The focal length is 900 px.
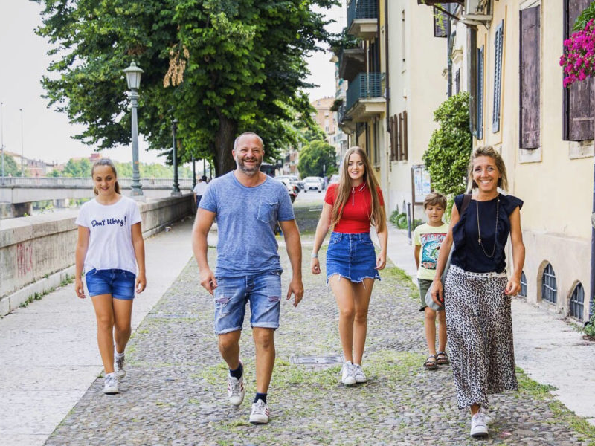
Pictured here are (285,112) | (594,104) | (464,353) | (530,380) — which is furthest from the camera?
(285,112)

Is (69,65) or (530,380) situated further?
(69,65)

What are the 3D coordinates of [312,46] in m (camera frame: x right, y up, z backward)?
(0.49, 5.63, -28.81)

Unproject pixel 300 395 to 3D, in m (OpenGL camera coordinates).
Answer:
(0.02, -1.24, -6.49)

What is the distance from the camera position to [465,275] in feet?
17.8

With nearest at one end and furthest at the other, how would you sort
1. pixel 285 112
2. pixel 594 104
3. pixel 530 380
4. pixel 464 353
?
pixel 464 353
pixel 530 380
pixel 594 104
pixel 285 112

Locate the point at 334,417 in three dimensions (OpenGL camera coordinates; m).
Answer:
(0.24, -1.26, -5.83)

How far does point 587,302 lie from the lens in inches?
347

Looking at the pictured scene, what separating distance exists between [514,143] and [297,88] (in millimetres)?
16111

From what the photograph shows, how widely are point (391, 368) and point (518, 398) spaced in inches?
54.7

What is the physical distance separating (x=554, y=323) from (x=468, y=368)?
4.42 metres

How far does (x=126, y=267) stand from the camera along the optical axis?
6583 mm

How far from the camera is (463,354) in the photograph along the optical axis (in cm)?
533

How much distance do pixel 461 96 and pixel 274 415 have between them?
1166 cm

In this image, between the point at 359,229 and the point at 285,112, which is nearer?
the point at 359,229

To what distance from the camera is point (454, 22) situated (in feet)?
65.3

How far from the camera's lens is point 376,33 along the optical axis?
33.7 m

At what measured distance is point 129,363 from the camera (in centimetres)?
771

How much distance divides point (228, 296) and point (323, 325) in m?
4.14

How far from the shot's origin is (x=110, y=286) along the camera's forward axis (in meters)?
6.59

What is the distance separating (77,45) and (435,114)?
17783 mm

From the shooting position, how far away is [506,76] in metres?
12.9

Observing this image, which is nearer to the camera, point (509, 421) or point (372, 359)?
point (509, 421)
